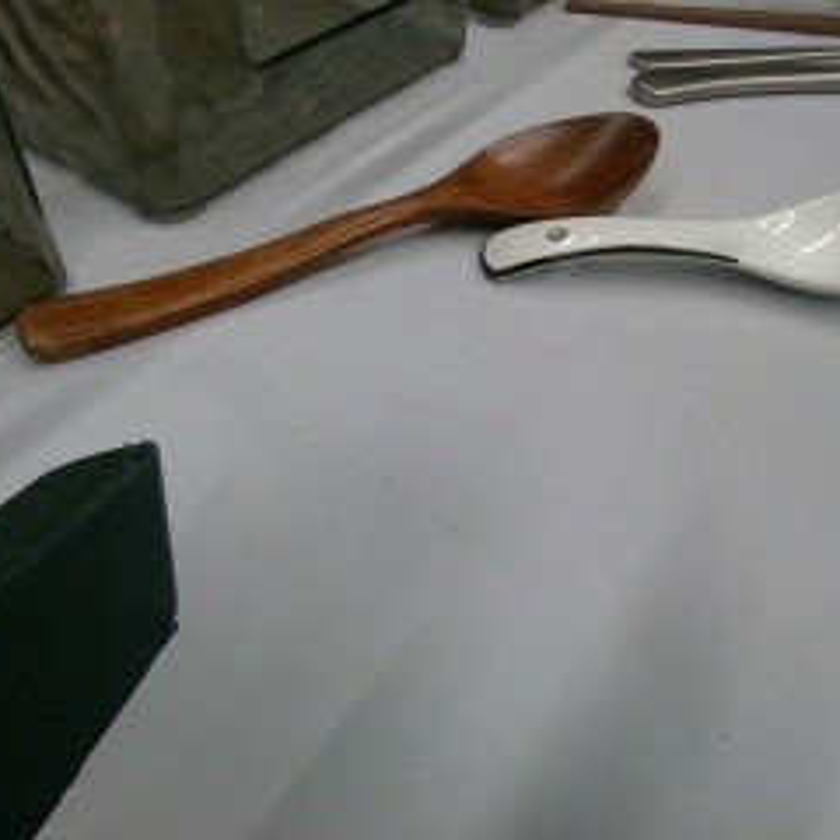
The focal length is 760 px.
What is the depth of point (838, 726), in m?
0.14
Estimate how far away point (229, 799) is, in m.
0.12
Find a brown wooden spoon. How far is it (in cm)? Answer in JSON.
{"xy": [568, 166], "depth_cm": 22.2}
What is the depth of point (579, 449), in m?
0.17
